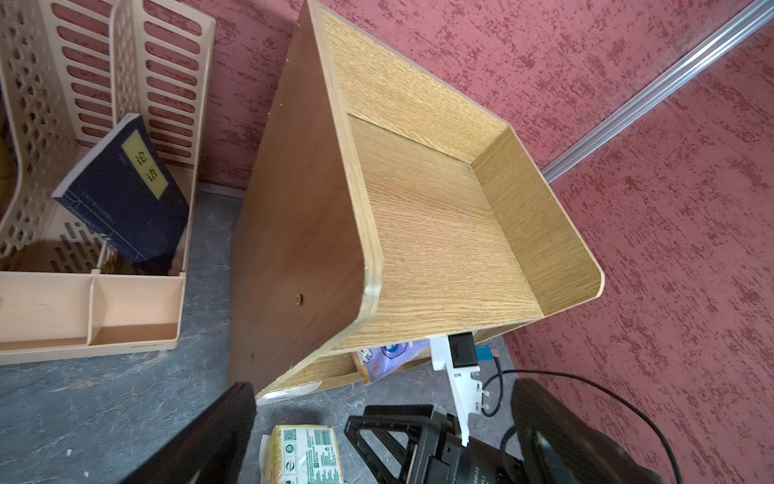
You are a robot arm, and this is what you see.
In the pointing direction, the distance still to close between the jaws and the dark blue booklet is 252 mm.
The lateral offset of the dark blue booklet from the gripper fingertips is 316 mm to the left.
